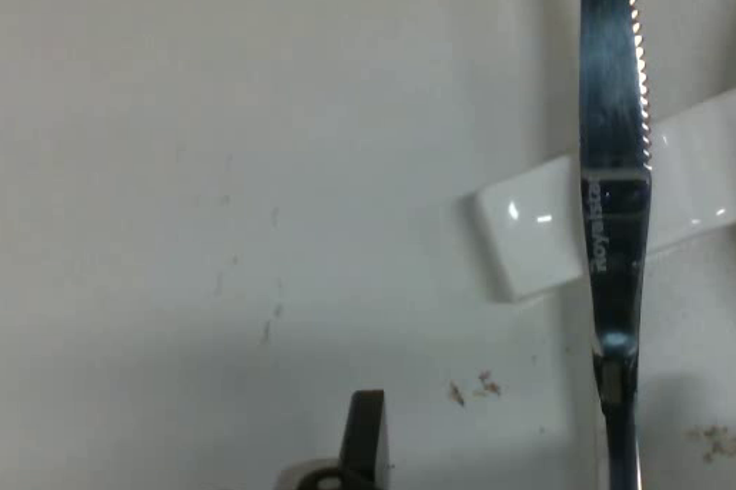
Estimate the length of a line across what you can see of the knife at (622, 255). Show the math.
True span ≈ 1.4 cm
Edge pixels: (587, 257), (645, 255)
Span in the image = √((645 - 587)² + (257 - 255)²) = 58 px
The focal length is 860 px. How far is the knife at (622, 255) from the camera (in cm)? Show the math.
Distance = focal length · true span / span in the image = 860 · 1.4 / 58 = 20.8 cm
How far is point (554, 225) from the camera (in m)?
0.22
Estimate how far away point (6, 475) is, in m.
0.25
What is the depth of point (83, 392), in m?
0.25
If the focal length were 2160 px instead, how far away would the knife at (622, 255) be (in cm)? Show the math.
Distance = focal length · true span / span in the image = 2160 · 1.4 / 58 = 52.1 cm
